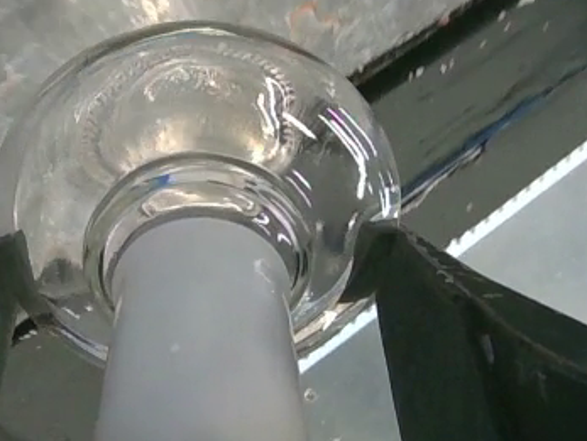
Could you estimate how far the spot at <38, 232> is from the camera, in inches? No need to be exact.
5 inches.

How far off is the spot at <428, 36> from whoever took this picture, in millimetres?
317 millimetres.

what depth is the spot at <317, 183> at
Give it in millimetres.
127 millimetres.

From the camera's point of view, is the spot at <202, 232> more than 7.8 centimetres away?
Yes.

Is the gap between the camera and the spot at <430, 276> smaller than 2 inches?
No.

